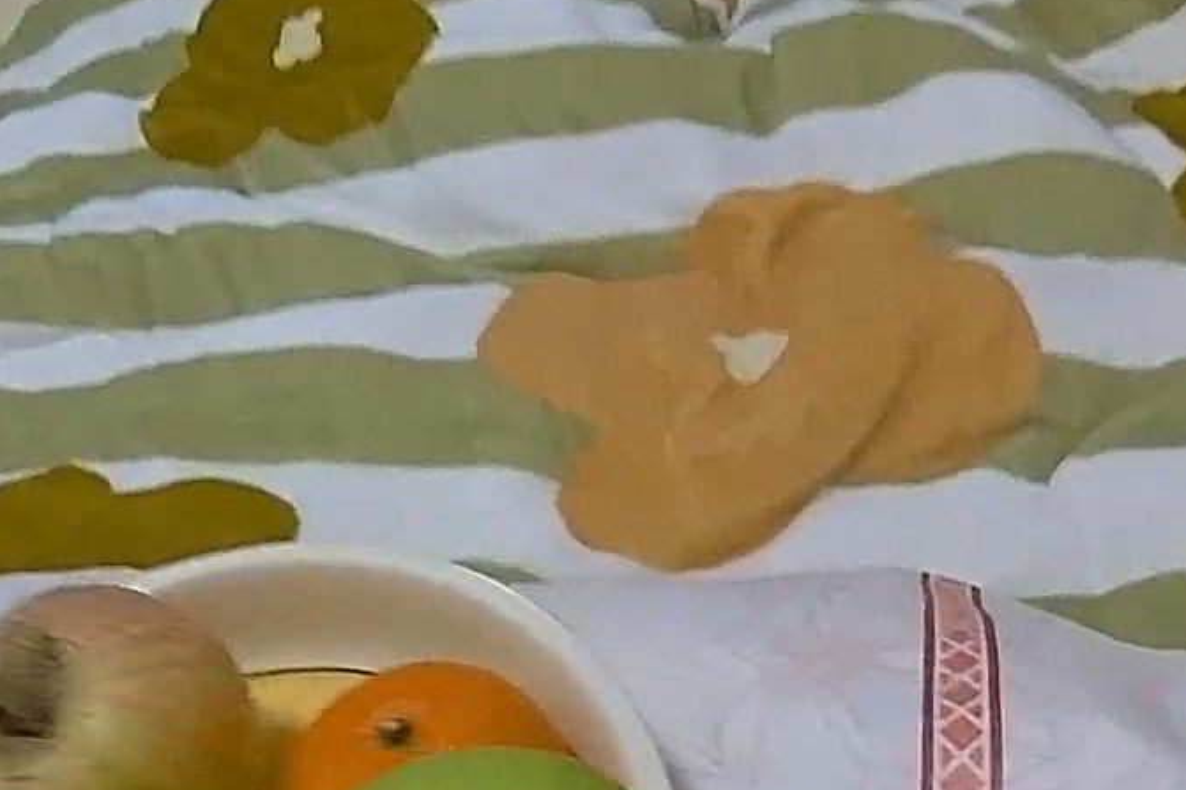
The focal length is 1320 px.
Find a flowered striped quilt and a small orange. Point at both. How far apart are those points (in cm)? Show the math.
Flowered striped quilt: pixel (944, 188), depth ~ 64.0 cm
Small orange: pixel (405, 714), depth ~ 25.5 cm
Offset across the image ~ 35.4 cm
Depth offset = 64.0 - 25.5 = 38.5 cm
Distance = sqrt(offset across the image**2 + depth offset**2) = sqrt(35.4**2 + 38.5**2) = 52.3 cm
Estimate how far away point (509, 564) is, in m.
0.59
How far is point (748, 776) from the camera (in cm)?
28.2
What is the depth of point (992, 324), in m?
0.58
